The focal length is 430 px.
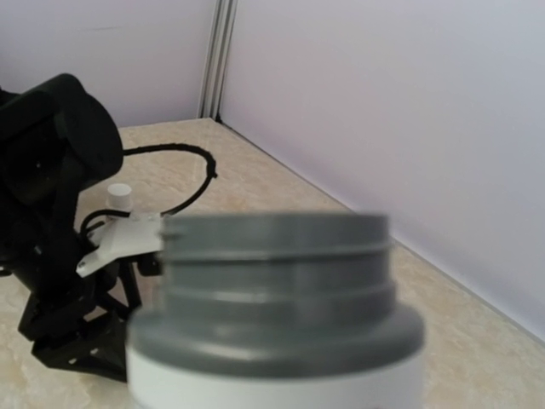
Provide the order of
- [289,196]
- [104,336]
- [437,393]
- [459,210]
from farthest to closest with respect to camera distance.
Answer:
[289,196] > [459,210] > [437,393] > [104,336]

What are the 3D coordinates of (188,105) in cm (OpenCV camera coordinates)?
(-17.5, -21.9, 93.6)

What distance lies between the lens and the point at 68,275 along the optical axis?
11.53 inches

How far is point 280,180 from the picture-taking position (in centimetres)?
73.3

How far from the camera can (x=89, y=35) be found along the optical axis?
0.705m

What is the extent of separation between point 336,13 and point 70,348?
62.1 centimetres

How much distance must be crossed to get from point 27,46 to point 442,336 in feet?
2.470

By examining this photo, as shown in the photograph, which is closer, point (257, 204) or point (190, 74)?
point (257, 204)

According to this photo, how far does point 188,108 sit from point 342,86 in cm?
38.5

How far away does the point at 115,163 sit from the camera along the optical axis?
0.265m

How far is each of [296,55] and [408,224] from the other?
1.166 ft

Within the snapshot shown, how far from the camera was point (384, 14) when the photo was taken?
61.1 centimetres

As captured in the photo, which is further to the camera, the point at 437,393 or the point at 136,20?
the point at 136,20

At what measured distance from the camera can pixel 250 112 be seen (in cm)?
87.9

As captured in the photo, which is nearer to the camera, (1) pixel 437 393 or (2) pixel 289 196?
(1) pixel 437 393

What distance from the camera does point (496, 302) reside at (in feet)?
1.866

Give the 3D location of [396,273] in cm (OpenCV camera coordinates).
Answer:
(17.3, 9.3, 57.0)

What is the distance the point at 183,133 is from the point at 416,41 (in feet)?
1.492

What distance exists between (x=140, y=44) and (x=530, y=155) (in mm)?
686

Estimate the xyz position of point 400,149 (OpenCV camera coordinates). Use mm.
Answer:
(202, -84, 645)

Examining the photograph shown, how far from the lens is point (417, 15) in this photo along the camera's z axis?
0.572 metres

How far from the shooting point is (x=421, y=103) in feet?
1.973

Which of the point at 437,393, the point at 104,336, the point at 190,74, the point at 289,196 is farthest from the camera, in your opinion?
the point at 190,74
